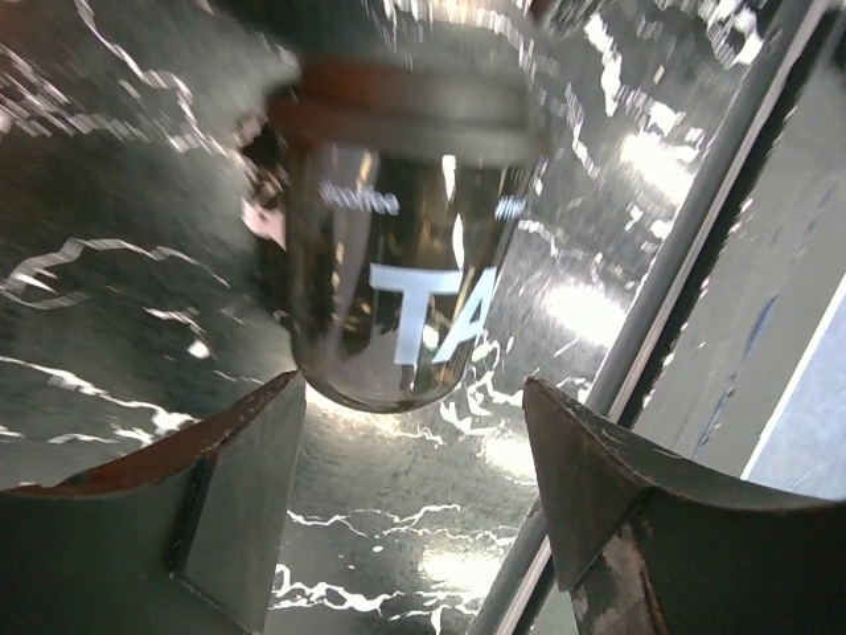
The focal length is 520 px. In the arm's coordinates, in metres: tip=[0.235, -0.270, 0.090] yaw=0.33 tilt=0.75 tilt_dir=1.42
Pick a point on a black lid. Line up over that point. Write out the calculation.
Black lid: pixel (430, 111)
Where the gripper would land: (401, 375)
Gap right in the picture ≈ -0.001 m
Gap up in the picture ≈ 0.075 m
Picture right, in the arm's axes = (cos(yaw), sin(yaw)) = (cos(0.33), sin(0.33)) = (0.946, 0.324)
Picture up, in the arm's axes = (-sin(yaw), cos(yaw)) = (-0.324, 0.946)
Move = gap right × picture right + gap up × picture up = -0.001 × (0.946, 0.324) + 0.075 × (-0.324, 0.946) = (-0.025, 0.071) m
Target = tip + move = (0.235, -0.270) + (-0.025, 0.071) = (0.210, -0.199) m
Distance to move = √((-0.025)² + 0.071²) = 0.075 m
Lined up before the move (within 0.02 m)? 0.075 ≥ 0.02, so no
